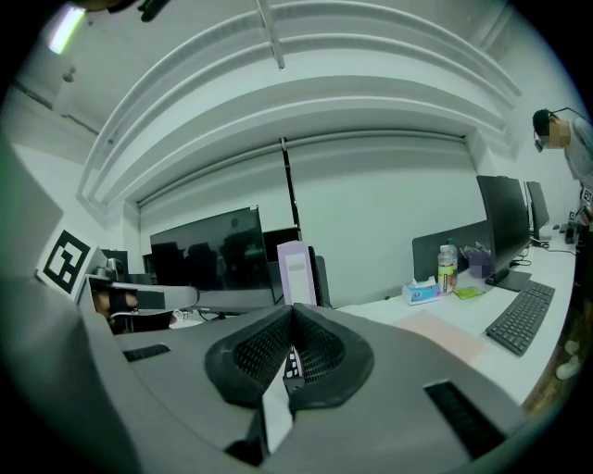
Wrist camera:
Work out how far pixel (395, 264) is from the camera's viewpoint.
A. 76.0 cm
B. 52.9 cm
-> A. 76.0 cm
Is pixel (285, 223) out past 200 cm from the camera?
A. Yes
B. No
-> B. No
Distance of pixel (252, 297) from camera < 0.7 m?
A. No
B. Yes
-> B. Yes
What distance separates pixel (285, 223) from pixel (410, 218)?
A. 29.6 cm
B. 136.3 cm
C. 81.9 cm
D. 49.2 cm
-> C. 81.9 cm
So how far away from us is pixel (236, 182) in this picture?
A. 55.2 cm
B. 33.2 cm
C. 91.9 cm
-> C. 91.9 cm
